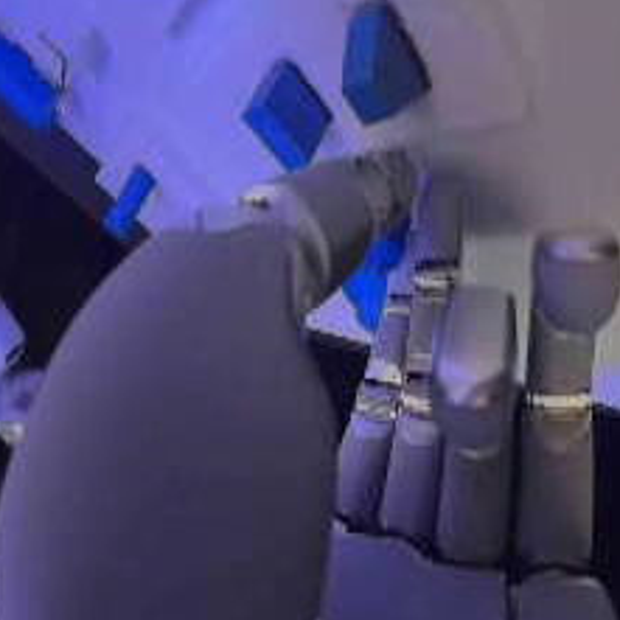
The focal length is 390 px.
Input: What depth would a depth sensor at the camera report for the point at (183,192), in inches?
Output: 8.9 in
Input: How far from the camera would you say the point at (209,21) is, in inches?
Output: 4.2 in
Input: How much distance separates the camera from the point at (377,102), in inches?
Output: 2.9 in
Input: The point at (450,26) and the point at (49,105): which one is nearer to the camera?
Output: The point at (450,26)
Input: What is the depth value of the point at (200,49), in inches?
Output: 4.7 in
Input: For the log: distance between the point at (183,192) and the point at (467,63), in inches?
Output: 7.4 in
